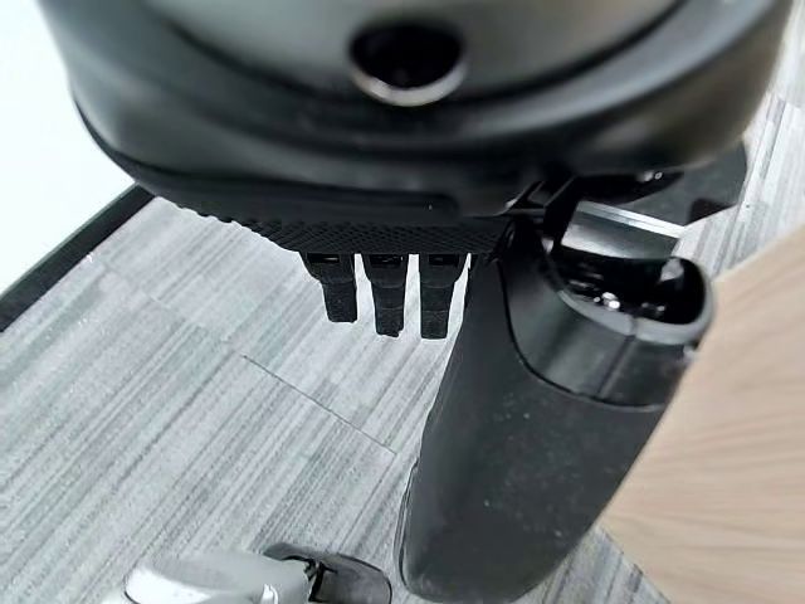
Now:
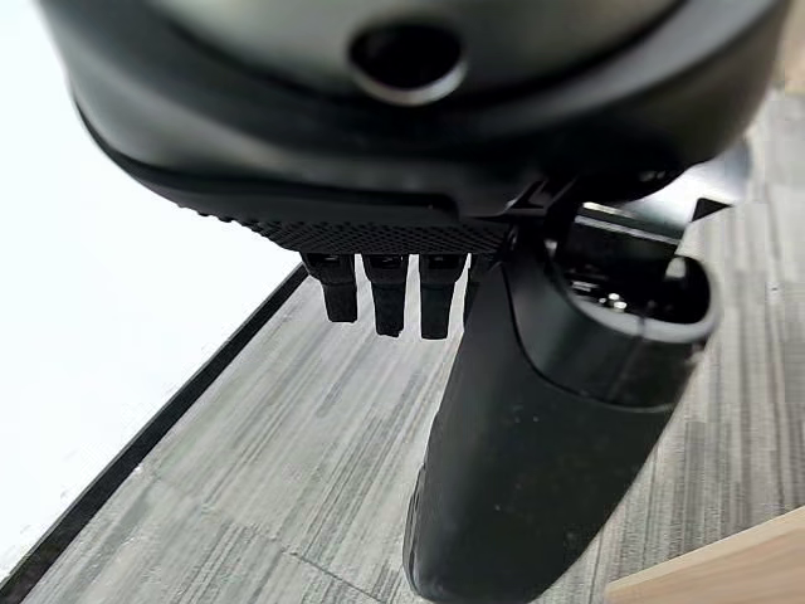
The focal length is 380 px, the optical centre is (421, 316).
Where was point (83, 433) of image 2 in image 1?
[29, 207]
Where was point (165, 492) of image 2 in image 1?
[118, 283]
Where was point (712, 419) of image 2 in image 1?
hidden
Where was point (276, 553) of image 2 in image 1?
[226, 350]
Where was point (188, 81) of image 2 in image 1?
on the gripper
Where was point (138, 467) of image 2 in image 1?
[89, 256]
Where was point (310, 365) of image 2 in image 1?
hidden
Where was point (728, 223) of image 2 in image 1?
hidden
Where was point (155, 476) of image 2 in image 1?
[107, 267]
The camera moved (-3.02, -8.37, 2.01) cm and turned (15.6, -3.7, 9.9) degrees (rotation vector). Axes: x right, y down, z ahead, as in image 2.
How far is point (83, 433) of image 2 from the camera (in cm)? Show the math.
Same point in image 1: (29, 207)
Lens distortion: small
Corrected for the turn = (29, 207) rotated by (-15.6, 3.7, -9.9) degrees = (79, 377)
Shift in y = 377 - 433 = -56 px
Pixels from centre = 377 - 316 = 61 px
Depth = (focal length × move down - pixels from centre × move ahead) / shift = (380 × (-8.37) - 61 × 2.01) / (-56) = (-3180.6 - 122.61) / (-56) = -3303.21 / (-56) = 59.0 cm
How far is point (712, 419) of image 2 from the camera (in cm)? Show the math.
Same point in image 1: hidden, so can't triangulate
Estimated depth ≈ 67.6 cm
